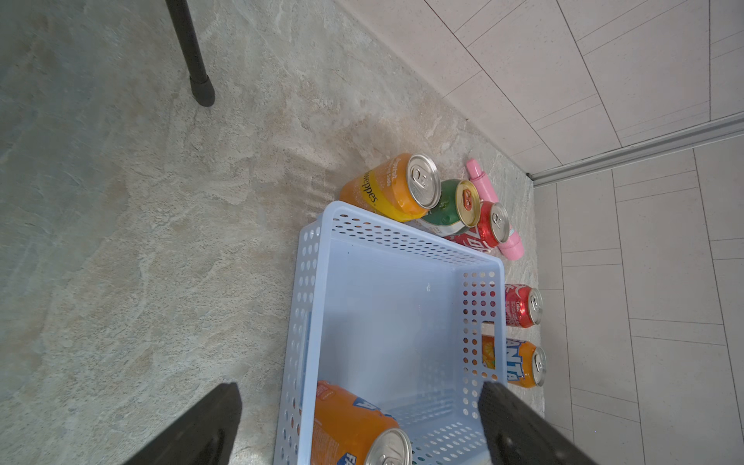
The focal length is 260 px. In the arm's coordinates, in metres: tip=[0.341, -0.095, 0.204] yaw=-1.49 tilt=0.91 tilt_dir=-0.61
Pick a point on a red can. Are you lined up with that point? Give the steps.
Red can: at (523, 297)
Going straight down, the gripper lands at: (231, 333)
Offset right in the image ≈ 0.381 m
Offset up in the image ≈ 0.026 m
Image right, in the arm's axes = (cos(yaw), sin(yaw)) = (cos(-1.49), sin(-1.49)) = (0.081, -0.997)
Image up, in the arm's axes = (-sin(yaw), cos(yaw)) = (0.997, 0.081)
Move = offset right × image right + offset up × image up = 0.381 × (0.081, -0.997) + 0.026 × (0.997, 0.081) = (0.057, -0.378) m
Goal = tip + move = (0.341, -0.095) + (0.057, -0.378) = (0.398, -0.473) m
Distance to move = √(0.057² + (-0.378)²) = 0.382 m
Lined up (within 0.02 m)? 0.382 ≥ 0.02, so no
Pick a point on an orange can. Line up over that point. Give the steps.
Orange can: at (399, 189)
Going straight down, the gripper lands at: (231, 333)
Offset right in the image ≈ 0.112 m
Offset up in the image ≈ 0.124 m
Image right, in the arm's axes = (cos(yaw), sin(yaw)) = (cos(-1.49), sin(-1.49)) = (0.081, -0.997)
Image up, in the arm's axes = (-sin(yaw), cos(yaw)) = (0.997, 0.081)
Move = offset right × image right + offset up × image up = 0.112 × (0.081, -0.997) + 0.124 × (0.997, 0.081) = (0.133, -0.102) m
Goal = tip + move = (0.341, -0.095) + (0.133, -0.102) = (0.474, -0.197) m
Distance to move = √(0.133² + (-0.102)²) = 0.168 m
Lined up already (within 0.02 m)? 0.168 ≥ 0.02, so no
